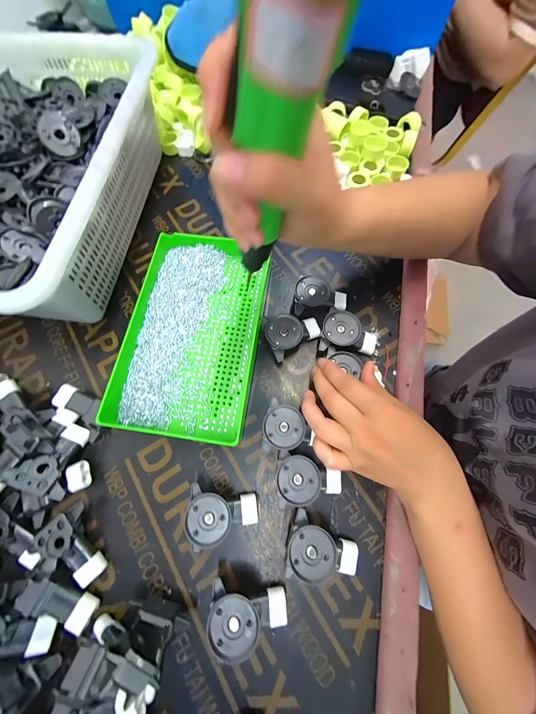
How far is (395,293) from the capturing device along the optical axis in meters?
0.32

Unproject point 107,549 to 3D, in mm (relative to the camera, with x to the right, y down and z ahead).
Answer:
(-161, 193, 244)

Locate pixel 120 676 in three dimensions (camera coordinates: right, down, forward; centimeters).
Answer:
(-10.4, 22.5, 17.0)

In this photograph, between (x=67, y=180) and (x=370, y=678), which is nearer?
(x=370, y=678)

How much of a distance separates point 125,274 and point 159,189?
0.17 metres

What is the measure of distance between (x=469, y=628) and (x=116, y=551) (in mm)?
326

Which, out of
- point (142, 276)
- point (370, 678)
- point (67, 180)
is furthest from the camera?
point (142, 276)

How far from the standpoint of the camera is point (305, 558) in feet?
0.70

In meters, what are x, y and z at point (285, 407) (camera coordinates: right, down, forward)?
(0.019, 0.053, 0.254)

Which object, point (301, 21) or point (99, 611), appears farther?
point (99, 611)

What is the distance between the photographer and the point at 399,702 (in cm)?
19.5

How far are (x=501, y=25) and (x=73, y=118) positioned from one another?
900mm

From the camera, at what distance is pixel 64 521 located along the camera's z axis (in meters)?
0.23

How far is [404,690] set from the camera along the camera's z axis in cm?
19.9

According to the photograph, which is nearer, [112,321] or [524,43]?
[112,321]

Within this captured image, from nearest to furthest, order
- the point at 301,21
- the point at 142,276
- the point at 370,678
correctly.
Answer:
the point at 301,21
the point at 370,678
the point at 142,276

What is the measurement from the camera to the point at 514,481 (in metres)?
0.17

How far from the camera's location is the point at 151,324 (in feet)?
0.96

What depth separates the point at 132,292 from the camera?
13.14 inches

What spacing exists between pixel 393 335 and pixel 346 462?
17.6 cm

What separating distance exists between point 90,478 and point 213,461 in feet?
0.42

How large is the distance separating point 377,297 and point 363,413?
0.593ft

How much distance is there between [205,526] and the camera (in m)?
0.22
